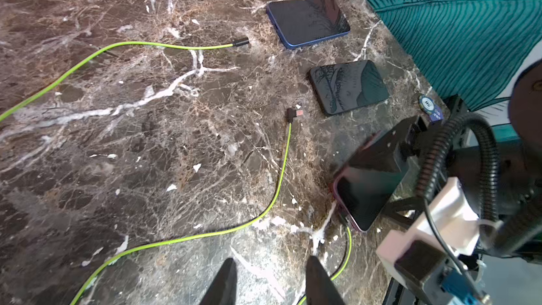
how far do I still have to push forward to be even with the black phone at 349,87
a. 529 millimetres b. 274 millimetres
b
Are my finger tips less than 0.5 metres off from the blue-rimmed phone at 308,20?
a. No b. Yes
b
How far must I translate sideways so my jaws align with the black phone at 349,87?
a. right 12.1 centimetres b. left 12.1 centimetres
a
